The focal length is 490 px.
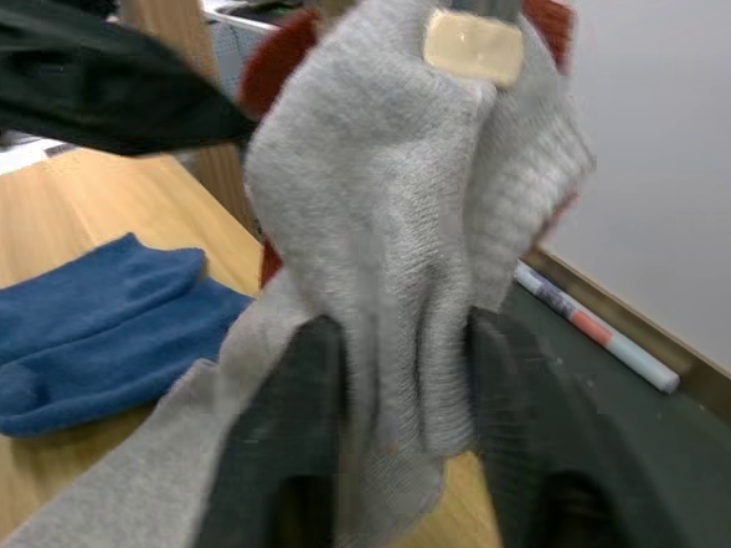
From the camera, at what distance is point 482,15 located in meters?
0.099

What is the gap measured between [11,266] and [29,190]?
13.1 centimetres

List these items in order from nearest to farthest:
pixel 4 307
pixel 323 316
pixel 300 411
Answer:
1. pixel 300 411
2. pixel 323 316
3. pixel 4 307

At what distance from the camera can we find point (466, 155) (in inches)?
3.68

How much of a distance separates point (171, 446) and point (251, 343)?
16.2 cm

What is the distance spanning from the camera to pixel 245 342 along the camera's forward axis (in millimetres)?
125

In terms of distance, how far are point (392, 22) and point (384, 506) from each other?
0.332 feet

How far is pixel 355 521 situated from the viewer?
107mm

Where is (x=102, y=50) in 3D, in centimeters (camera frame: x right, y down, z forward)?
(-5.5, -4.7, 9.9)

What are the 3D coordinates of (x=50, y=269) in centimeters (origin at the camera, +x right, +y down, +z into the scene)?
(-25.2, -0.4, 38.1)

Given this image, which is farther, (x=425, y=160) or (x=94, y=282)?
(x=94, y=282)

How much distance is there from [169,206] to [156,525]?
0.291m

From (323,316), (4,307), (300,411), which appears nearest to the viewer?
(300,411)

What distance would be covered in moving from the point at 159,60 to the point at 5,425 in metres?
0.233

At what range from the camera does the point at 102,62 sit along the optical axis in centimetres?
10.0

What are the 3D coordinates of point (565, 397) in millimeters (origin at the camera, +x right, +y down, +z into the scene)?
(28, 17, 68)

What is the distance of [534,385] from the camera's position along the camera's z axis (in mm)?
70

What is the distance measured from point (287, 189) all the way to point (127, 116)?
4.2cm

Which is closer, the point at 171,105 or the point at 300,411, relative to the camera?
the point at 300,411

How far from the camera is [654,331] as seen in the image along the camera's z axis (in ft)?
3.528

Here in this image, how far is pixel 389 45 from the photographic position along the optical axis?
9.7 cm

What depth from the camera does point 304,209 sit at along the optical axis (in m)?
0.098

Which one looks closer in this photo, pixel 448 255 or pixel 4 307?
pixel 448 255
